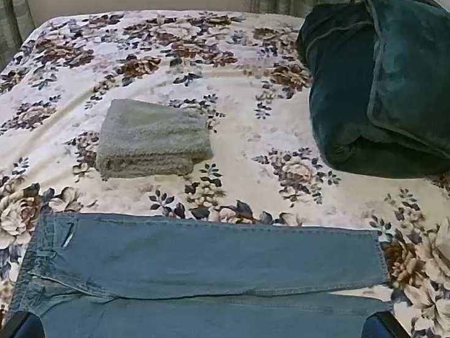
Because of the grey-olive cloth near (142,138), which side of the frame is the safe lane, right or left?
right

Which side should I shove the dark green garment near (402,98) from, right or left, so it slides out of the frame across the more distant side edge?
right

